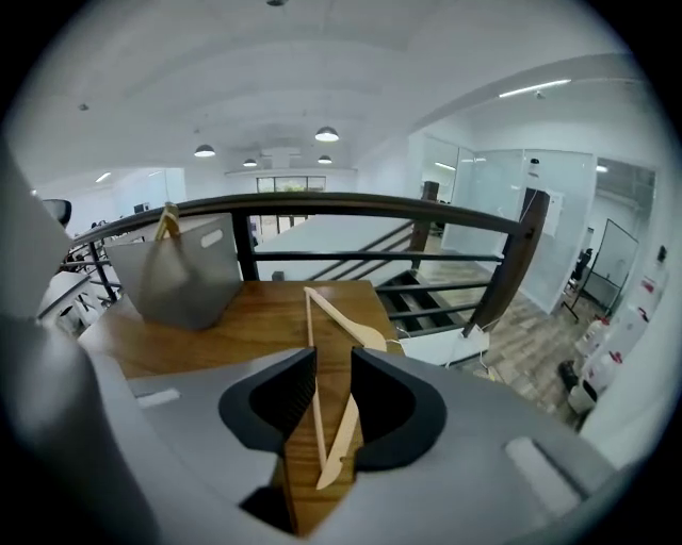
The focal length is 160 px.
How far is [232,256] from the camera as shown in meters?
0.42

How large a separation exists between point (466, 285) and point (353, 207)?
0.81m

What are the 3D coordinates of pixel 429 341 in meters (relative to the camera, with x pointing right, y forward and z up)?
(0.688, 1.033, -0.528)

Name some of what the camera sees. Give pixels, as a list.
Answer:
- hanger (317,352)

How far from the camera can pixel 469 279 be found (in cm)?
223.8

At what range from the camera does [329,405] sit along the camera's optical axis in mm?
217

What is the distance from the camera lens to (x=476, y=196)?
2658 mm

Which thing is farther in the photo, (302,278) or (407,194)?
(407,194)

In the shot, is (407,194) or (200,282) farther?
(407,194)

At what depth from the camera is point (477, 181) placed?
2.55 meters

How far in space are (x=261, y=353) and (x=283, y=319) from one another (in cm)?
10.6

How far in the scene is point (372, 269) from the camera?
7.594ft

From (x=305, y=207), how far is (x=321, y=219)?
156.4 cm

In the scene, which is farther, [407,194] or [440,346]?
[407,194]

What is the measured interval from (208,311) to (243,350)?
0.13 metres

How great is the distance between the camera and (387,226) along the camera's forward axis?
211.1 cm

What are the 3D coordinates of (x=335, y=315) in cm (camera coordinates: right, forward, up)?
(-0.3, 39.6, -11.6)

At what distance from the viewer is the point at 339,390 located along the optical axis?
0.24 m
